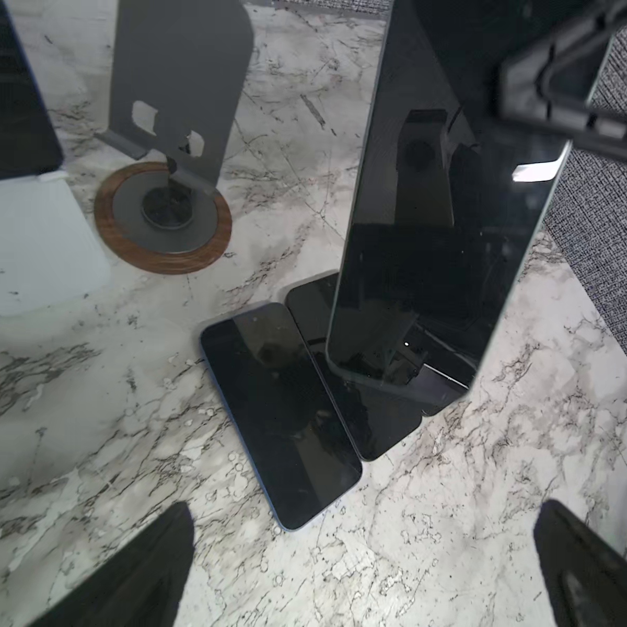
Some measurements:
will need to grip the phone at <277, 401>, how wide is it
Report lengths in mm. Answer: 70 mm
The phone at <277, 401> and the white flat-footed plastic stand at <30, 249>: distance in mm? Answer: 183 mm
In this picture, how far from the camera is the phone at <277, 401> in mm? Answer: 257 mm
